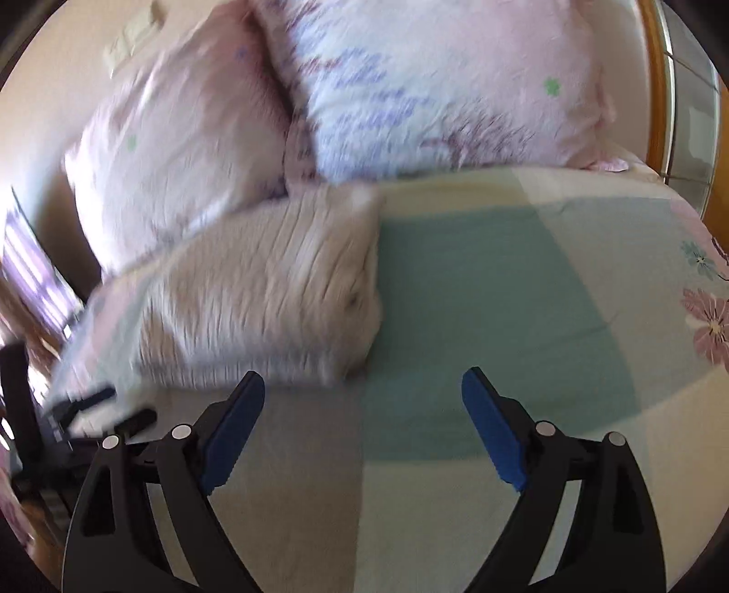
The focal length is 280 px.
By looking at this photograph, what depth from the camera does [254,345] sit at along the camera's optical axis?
155mm

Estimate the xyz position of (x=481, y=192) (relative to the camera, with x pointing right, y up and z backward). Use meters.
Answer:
(0.124, 0.110, -0.258)

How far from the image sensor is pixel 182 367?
6.86 inches

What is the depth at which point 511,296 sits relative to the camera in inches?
6.84

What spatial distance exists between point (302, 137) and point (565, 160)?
34.0cm

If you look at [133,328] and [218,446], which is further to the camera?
[133,328]

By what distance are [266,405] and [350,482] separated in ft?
0.257

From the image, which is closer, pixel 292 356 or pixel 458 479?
pixel 458 479

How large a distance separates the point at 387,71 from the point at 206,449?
1.082 ft

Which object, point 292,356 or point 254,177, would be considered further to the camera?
point 254,177

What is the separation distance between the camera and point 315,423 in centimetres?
15.6

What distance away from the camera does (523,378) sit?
0.449 ft

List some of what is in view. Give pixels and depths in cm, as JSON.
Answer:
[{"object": "garment", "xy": [254, 292], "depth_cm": 16.5}]

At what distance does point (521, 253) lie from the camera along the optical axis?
19.5 cm

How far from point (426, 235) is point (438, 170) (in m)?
0.122

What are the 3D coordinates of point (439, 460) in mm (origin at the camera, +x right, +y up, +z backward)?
(40, -84, -123)

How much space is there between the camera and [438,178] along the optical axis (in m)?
0.297

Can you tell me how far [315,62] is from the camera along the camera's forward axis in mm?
236
